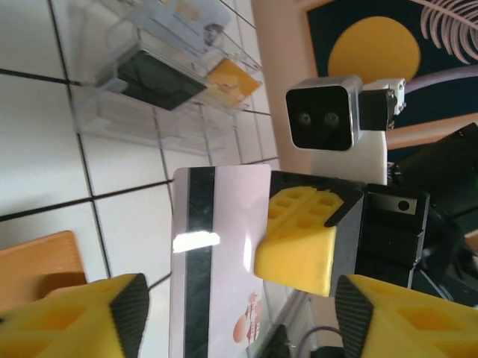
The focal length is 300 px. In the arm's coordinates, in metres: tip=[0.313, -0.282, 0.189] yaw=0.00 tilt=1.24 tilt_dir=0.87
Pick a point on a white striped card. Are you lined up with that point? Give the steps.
White striped card: at (216, 253)
Spot straight below the gripper: (183, 287)
Gap right in the picture ≈ 0.011 m
Gap up in the picture ≈ 0.012 m
Picture right, in the arm's axes = (cos(yaw), sin(yaw)) = (cos(0.00), sin(0.00)) = (1.000, 0.000)
Picture up, in the arm's axes = (-sin(yaw), cos(yaw)) = (0.000, 1.000)
Move = gap right * picture right + gap up * picture up = 0.011 * (1.000, 0.000) + 0.012 * (0.000, 1.000) = (0.011, 0.012) m
Target = tip + move = (0.313, -0.282) + (0.011, 0.012) = (0.324, -0.270) m
Length of the move = sqrt(0.011^2 + 0.012^2) = 0.016 m
Lined up (within 0.02 m)? 0.016 < 0.02, so yes
